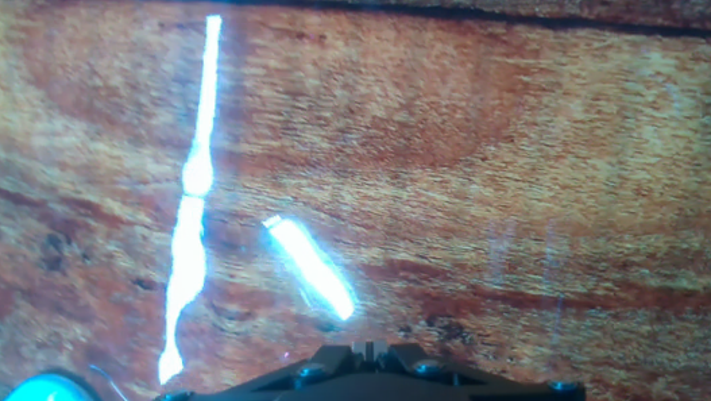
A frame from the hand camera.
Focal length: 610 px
I want to know how far point (555, 33) is from the camera. Use centimetres. No need to be exact. Say it as you would aloud.

Thirty-two centimetres

distance camera point (76, 331)
Use centimetres. No need to be exact. Say it as you would aloud.

Fifty-one centimetres

the depth at point (669, 37) (centimetres)? No need to be exact. Say it as you would aloud.

Thirty centimetres

depth of point (12, 355)
Use centimetres. No need to be exact. Say it as you would aloud.

Fifty-five centimetres

Estimate depth: point (409, 317). Use centimetres. No need to be exact. Say it as you would aloud.

Thirty-nine centimetres

Identify whichever of point (227, 299) and point (505, 351) lies farther from the camera.

Point (227, 299)

